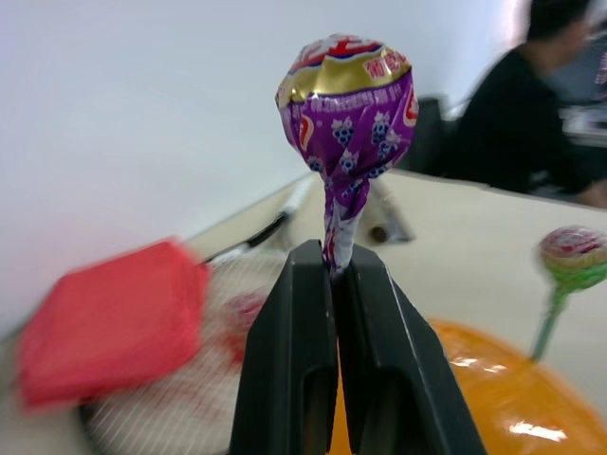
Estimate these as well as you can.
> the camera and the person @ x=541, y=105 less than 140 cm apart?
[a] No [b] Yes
b
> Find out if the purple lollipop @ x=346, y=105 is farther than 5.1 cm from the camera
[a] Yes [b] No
a
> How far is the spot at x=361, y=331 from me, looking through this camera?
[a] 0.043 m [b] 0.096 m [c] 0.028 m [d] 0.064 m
d
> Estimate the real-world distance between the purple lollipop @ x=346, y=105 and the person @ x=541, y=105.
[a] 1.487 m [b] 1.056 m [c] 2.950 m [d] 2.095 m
b
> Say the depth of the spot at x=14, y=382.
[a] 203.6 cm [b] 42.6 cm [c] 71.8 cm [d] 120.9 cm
b
